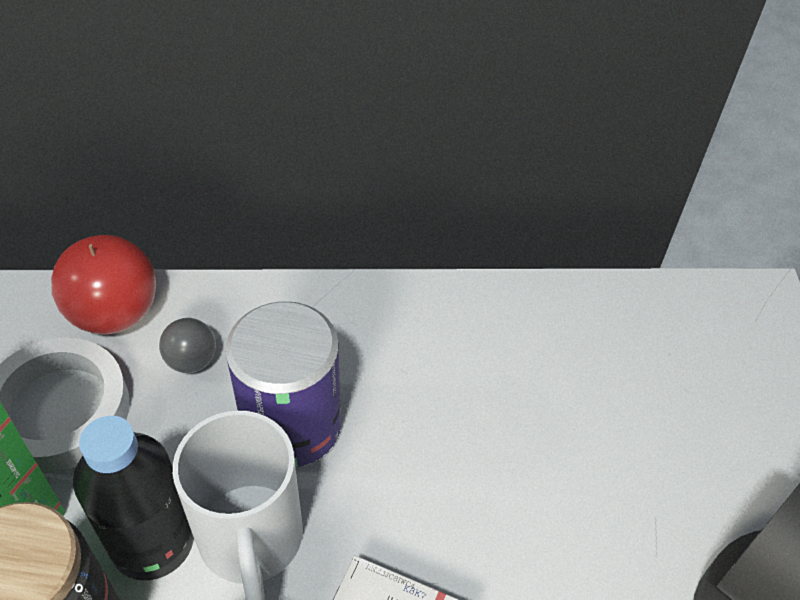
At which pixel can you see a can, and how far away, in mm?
(289, 374), 587 mm

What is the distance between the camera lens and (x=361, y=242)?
1141 mm

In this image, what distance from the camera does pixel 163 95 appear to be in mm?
951

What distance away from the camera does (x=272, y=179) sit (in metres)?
1.051

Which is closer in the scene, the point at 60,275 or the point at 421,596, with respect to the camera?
the point at 421,596

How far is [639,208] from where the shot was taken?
1.107m

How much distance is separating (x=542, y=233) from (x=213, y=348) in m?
0.554

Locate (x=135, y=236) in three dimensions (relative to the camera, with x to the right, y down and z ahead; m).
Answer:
(-0.324, -0.078, 1.120)

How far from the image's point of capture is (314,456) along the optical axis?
0.660 metres

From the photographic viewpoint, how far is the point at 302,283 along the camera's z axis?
77.4 cm

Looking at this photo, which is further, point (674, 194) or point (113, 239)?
point (674, 194)

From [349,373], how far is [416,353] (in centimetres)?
5.7

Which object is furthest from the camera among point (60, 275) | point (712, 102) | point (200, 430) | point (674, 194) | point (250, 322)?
point (674, 194)

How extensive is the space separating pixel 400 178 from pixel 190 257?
29.5 centimetres

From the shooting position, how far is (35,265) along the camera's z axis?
1157 millimetres

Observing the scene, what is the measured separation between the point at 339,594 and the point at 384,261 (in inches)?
24.99

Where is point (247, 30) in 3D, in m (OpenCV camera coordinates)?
(-0.148, -0.262, 0.891)

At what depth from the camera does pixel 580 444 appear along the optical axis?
68.7 centimetres
